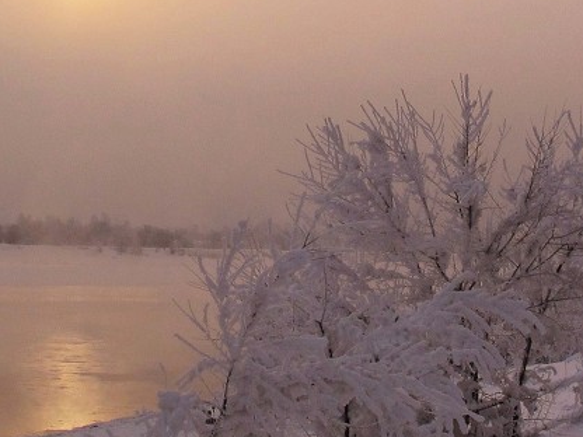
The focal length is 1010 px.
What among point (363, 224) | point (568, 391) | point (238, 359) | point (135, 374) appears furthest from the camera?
point (135, 374)

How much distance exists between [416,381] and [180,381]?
1.64 m

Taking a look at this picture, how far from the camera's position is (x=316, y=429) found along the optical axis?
7.17 metres

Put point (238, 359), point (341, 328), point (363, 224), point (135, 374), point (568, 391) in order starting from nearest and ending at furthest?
point (238, 359), point (341, 328), point (363, 224), point (568, 391), point (135, 374)

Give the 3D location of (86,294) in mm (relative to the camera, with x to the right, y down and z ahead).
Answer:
(-13741, 5136, 66731)

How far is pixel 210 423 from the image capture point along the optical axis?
5.93 metres

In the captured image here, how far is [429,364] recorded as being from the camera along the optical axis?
273 inches

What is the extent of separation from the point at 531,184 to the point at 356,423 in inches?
131

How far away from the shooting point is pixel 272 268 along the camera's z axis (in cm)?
602

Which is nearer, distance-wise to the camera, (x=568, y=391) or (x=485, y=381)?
(x=485, y=381)

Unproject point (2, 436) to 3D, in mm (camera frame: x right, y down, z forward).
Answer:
(-6164, 4653, 21204)

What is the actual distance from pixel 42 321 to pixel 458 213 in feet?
128

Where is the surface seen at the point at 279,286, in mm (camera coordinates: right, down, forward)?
(-84, 400, 6084)

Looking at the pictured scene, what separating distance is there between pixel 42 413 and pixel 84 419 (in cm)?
146

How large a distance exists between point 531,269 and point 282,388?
4824mm

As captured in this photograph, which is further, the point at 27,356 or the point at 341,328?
the point at 27,356

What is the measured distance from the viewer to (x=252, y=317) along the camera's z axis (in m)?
5.95

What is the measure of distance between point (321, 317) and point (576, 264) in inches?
156

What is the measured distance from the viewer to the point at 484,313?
31.4 ft

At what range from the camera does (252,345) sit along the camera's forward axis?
5.89m

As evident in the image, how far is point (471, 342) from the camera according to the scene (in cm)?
755

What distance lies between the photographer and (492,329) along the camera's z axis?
31.3 feet
